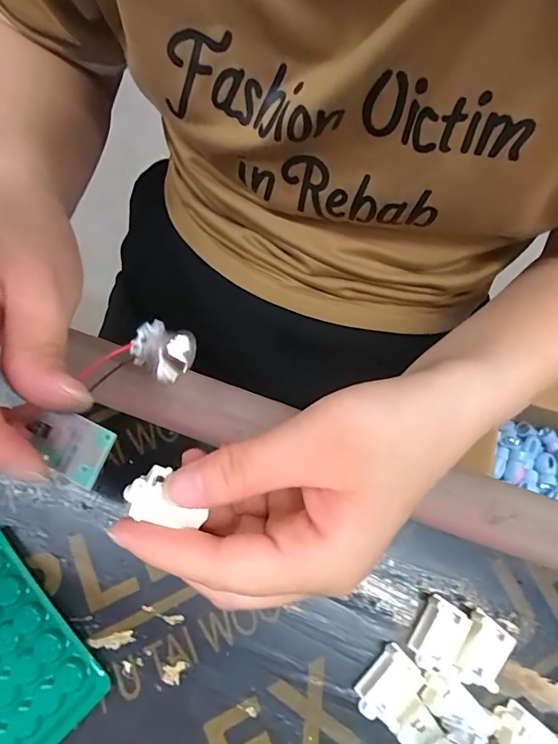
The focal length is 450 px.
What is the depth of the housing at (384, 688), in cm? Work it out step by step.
Opposite edges: (406, 654), (367, 719)
Actual size ≈ 3.3 cm
Apparent size = √((406 − 367)² + (719 − 654)²) = 76 px
Distance from the camera = focal length × actual size ÷ apparent size = 450 × 3.3 ÷ 76 = 19.5 cm
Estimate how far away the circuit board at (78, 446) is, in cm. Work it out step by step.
Opposite edges: (30, 426), (104, 463)
Actual size ≈ 2.7 cm
Apparent size = √((104 − 30)² + (463 − 426)²) = 83 px
Distance from the camera = focal length × actual size ÷ apparent size = 450 × 2.7 ÷ 83 = 14.6 cm
